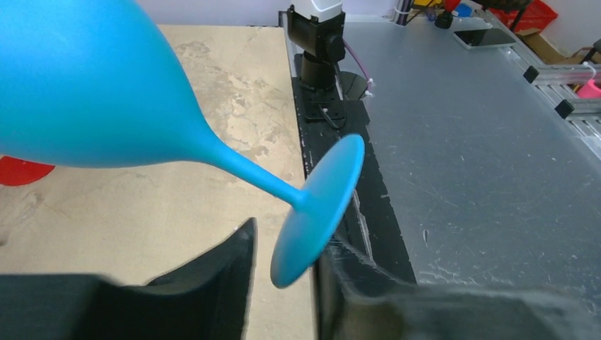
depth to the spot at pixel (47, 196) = 0.395 meters.
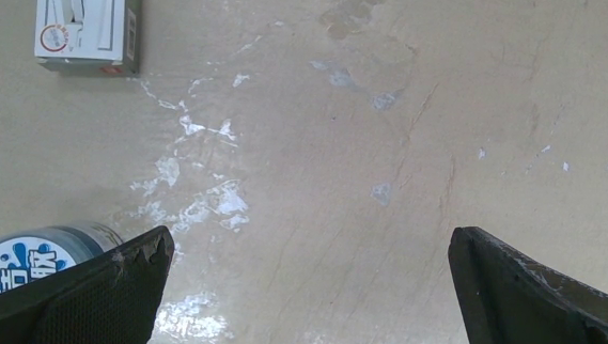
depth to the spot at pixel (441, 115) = 0.345 meters.
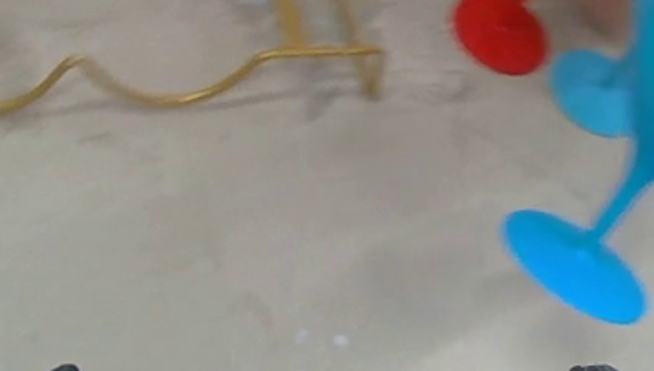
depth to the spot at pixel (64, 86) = 0.454 meters.
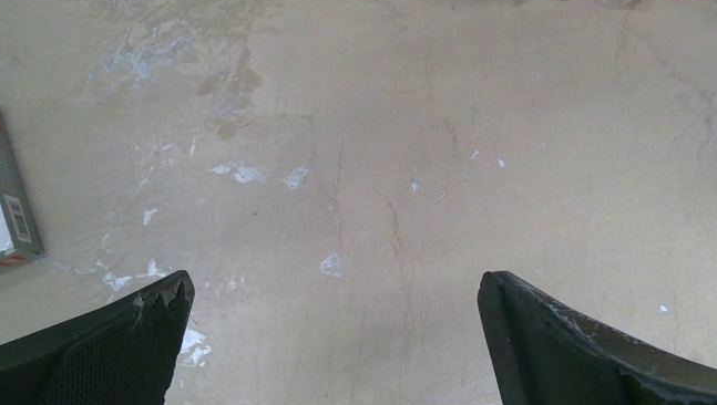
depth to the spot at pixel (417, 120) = 0.368 meters.
